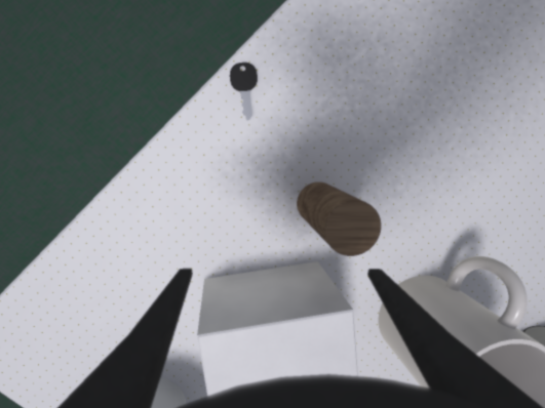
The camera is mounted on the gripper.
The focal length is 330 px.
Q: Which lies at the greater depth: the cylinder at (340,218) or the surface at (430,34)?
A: the surface at (430,34)
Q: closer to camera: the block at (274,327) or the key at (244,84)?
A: the block
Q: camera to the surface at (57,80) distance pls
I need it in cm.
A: approximately 95.7 cm
